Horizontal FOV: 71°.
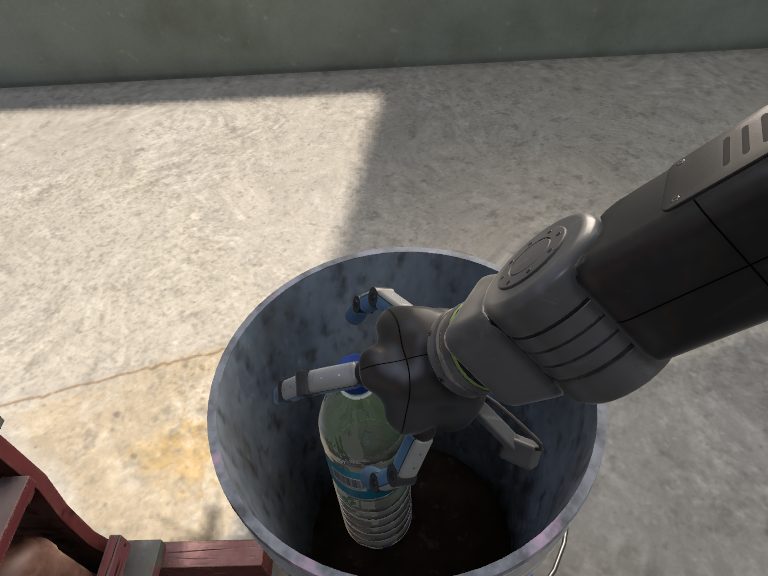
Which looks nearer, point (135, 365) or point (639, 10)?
point (135, 365)

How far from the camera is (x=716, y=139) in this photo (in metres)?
0.219

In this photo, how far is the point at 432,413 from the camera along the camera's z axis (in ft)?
1.190

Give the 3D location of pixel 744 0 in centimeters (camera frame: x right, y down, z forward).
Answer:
(133.7, -106.6, 199.6)

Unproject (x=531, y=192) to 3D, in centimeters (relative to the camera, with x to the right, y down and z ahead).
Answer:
(42.8, -27.7, 156.0)

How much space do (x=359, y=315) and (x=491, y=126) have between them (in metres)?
1.496

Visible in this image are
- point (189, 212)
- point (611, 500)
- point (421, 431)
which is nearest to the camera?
point (421, 431)

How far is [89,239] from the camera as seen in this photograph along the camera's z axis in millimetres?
1510

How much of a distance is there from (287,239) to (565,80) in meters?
1.271

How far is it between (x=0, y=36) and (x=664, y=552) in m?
2.659

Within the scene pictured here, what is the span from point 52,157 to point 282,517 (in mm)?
1763

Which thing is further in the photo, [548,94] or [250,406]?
[548,94]

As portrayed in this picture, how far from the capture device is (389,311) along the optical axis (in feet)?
1.280

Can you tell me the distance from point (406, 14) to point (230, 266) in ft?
4.091

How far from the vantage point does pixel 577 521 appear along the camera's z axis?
0.922 m

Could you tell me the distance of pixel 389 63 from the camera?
2.153 metres

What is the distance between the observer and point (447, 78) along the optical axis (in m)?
2.078

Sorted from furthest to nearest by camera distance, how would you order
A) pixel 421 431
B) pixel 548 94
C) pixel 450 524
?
1. pixel 548 94
2. pixel 450 524
3. pixel 421 431

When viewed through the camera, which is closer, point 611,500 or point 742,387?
point 611,500

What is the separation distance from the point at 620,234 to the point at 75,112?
2300mm

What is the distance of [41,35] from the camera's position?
2.062m

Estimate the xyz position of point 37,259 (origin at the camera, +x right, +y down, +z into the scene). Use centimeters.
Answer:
(-94.1, -7.7, 146.2)

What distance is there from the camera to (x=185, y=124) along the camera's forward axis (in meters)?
1.931
